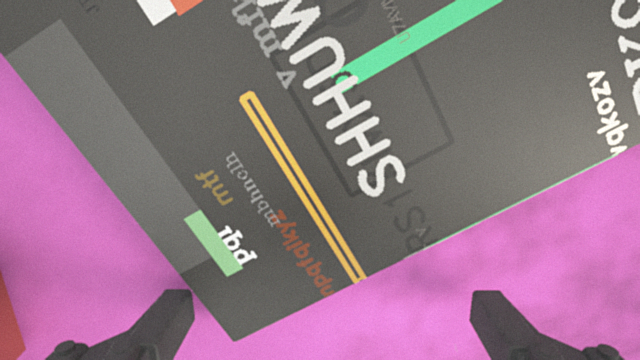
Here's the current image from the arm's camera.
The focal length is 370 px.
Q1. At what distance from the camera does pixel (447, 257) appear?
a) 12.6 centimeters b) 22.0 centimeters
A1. a) 12.6 centimeters

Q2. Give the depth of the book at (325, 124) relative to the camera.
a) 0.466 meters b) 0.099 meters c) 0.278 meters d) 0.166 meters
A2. b) 0.099 meters

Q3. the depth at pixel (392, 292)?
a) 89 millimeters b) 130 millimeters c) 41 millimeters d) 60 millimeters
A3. b) 130 millimeters

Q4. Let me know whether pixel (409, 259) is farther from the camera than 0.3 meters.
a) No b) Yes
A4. a) No

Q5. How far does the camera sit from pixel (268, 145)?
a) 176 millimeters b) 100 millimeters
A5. b) 100 millimeters

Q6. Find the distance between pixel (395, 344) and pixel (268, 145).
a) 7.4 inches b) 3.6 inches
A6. b) 3.6 inches

